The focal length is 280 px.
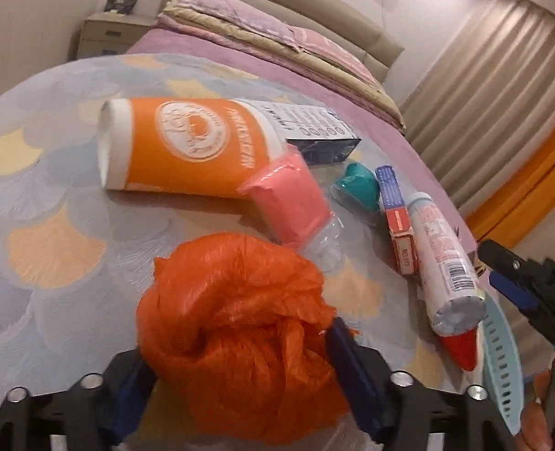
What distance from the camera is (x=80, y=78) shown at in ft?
0.623

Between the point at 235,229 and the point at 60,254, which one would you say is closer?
the point at 60,254

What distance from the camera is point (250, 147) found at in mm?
168

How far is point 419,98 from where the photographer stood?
2.324m

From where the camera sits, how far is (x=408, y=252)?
0.220 metres

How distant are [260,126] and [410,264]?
168mm

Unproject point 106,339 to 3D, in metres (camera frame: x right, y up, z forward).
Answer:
(-0.074, -0.049, 0.099)

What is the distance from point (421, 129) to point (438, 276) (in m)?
2.592

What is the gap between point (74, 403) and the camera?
0.161 ft

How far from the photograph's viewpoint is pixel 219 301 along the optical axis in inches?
3.25

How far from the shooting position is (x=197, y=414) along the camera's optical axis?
0.265ft

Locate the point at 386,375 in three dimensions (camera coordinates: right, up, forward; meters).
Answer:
(0.035, -0.045, 0.074)

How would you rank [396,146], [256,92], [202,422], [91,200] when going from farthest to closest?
[396,146] > [256,92] > [91,200] > [202,422]

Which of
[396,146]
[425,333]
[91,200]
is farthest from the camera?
[396,146]

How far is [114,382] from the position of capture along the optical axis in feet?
0.208

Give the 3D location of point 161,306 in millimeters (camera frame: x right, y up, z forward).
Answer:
(-35, -24, 78)

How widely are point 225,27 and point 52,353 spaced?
1.556 metres

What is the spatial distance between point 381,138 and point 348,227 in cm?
126.5

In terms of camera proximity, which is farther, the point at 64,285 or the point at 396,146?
the point at 396,146

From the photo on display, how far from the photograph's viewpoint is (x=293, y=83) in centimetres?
123.4

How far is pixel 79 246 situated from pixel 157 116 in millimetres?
78

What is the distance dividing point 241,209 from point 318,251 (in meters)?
0.062

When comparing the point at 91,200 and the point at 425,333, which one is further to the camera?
the point at 425,333
